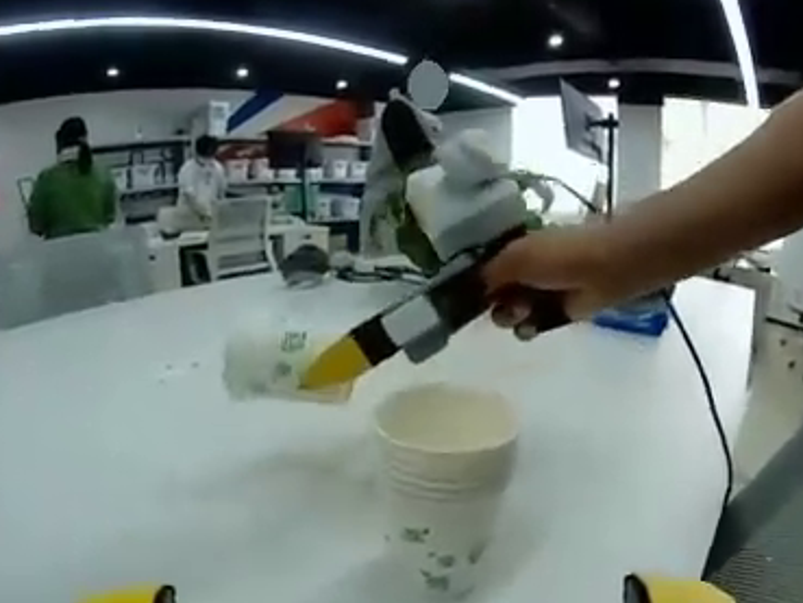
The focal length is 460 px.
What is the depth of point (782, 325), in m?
3.75
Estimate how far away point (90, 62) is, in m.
2.96
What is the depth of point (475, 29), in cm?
375.4
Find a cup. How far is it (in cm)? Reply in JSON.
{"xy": [471, 458], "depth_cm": 19.5}
